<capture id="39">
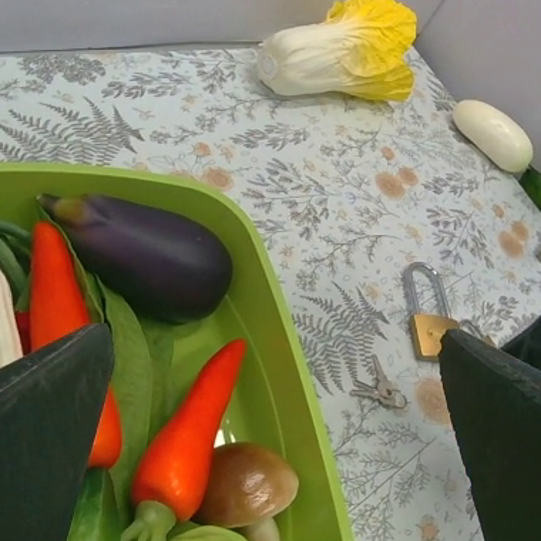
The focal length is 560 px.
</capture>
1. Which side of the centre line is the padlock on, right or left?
Right
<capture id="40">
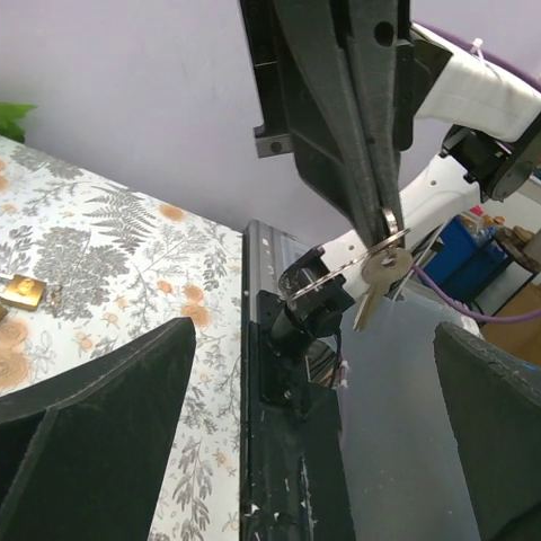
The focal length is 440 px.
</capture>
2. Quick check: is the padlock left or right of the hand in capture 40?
Left
